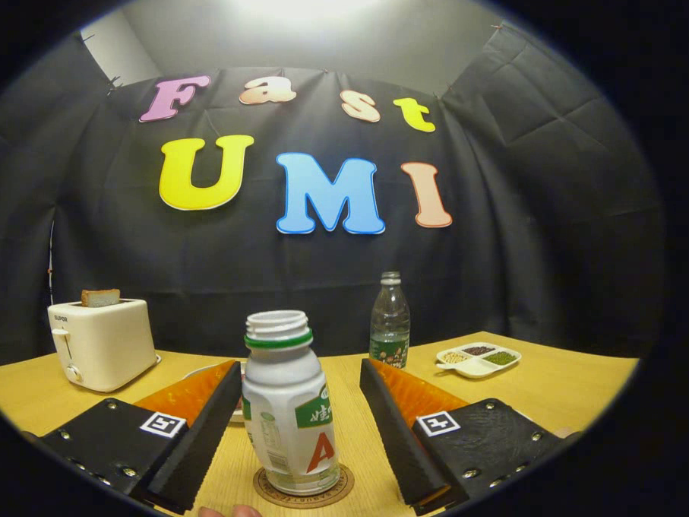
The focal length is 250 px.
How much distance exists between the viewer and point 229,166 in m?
0.644

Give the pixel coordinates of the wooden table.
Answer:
(542, 392)

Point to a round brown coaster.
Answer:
[305, 502]

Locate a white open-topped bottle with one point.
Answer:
(291, 407)

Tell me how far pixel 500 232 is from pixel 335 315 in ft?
2.455

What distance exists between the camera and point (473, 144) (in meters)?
0.947

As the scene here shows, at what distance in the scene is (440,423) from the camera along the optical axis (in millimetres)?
70

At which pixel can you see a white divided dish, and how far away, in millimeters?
(478, 359), 409 millimeters

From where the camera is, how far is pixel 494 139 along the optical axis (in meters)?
0.838

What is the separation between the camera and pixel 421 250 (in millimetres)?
797

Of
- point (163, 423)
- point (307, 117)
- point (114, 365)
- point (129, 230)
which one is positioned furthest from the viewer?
point (307, 117)

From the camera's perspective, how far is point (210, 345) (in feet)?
1.895

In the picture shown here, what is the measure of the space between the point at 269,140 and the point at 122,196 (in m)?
0.518

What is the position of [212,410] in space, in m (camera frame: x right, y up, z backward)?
(-0.055, -0.078, -0.079)

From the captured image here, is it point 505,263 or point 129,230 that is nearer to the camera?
point 129,230

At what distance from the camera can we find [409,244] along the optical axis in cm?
78.6

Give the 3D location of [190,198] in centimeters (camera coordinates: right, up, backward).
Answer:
(-43.6, 20.6, -59.9)

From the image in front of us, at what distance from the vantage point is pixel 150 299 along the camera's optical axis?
534mm

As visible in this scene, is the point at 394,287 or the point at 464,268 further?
the point at 464,268

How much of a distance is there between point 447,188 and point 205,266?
89.7cm

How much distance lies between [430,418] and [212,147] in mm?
859

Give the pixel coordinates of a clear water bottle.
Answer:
(390, 321)

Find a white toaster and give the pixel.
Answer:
(100,343)
